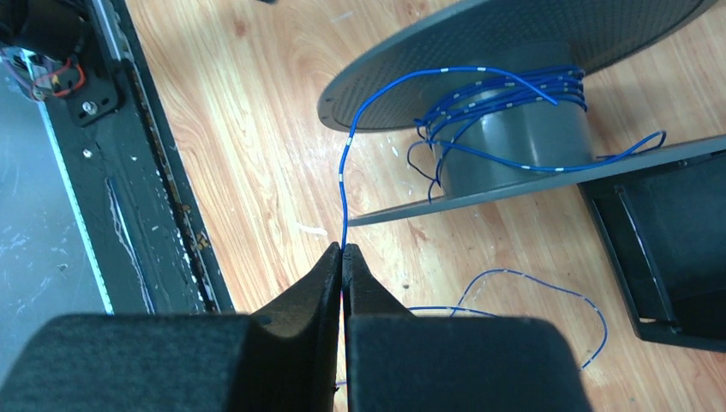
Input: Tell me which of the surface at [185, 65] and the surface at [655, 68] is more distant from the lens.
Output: Looks like the surface at [185, 65].
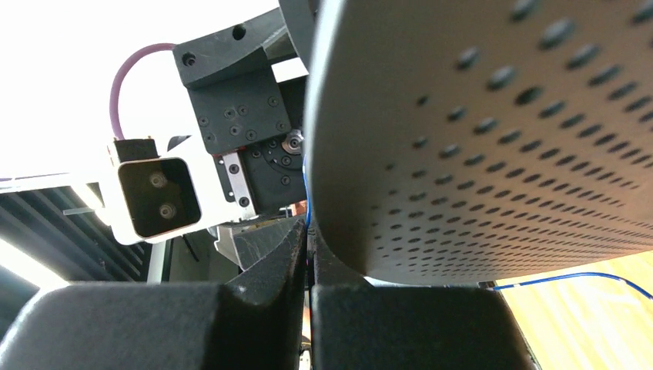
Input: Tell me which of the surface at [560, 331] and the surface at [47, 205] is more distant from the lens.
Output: Looks like the surface at [47, 205].
